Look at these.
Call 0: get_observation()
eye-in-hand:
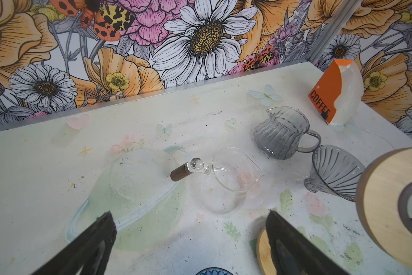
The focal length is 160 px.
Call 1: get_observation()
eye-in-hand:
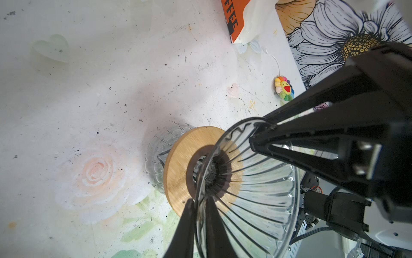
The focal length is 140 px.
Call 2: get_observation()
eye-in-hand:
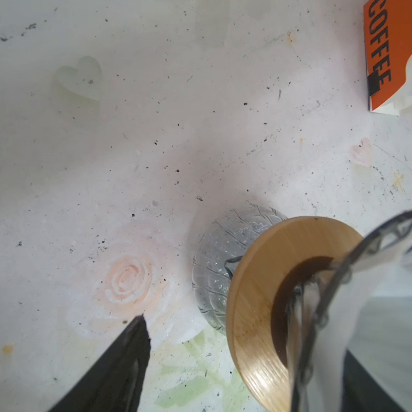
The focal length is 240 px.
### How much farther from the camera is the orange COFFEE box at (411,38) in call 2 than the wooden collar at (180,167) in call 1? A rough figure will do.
9 centimeters.

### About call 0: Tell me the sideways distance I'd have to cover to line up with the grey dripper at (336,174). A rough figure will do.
32 centimeters right.

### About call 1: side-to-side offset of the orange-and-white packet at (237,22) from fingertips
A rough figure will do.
8 centimeters right.

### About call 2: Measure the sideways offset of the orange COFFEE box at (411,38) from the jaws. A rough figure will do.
19 centimeters right.

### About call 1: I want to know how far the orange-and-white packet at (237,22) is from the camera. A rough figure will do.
30 centimeters.

